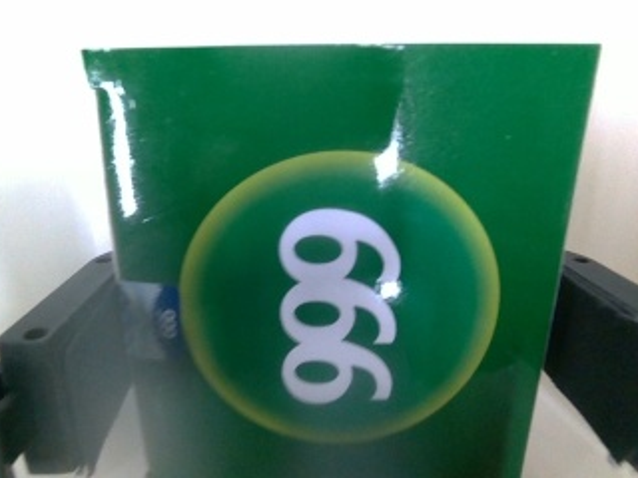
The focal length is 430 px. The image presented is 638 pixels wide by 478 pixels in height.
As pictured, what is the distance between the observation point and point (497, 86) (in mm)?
62

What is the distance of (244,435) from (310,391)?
1.6cm

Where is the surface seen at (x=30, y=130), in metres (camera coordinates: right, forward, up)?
(-0.101, 0.145, 0.038)

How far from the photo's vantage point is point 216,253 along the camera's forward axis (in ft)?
0.225

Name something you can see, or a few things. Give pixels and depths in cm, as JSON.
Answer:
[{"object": "yellow-ringed circle", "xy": [337, 299], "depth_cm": 7.1}]

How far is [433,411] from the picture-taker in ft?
0.255

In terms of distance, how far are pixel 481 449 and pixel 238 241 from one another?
0.059m

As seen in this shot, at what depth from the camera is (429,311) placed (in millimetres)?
72

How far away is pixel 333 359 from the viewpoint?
7.4cm

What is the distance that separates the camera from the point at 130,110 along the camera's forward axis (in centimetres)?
6.2

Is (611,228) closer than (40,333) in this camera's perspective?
No

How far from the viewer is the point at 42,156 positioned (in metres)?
0.148

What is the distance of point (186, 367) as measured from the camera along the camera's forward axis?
0.246ft

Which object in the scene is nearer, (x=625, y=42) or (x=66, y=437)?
(x=66, y=437)

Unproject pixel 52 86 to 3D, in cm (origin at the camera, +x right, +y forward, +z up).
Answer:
(-9.1, 14.2, 5.2)

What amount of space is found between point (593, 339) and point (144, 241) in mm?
78
